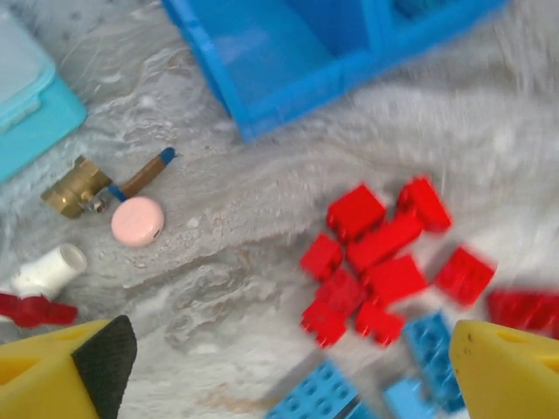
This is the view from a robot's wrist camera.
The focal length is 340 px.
Going from the bottom of the image toward the top, which do you get to later: the light blue lego at pixel (428, 335) or the glossy red brick at pixel (323, 257)?
(A) the glossy red brick
(B) the light blue lego
A

Sweeping your eyes across this photo in one direction, from which side, right or left, should you start so that the light blue lego at pixel (428, 335) is seen before the glossy red brick at pixel (323, 257)?
(A) left
(B) right
B

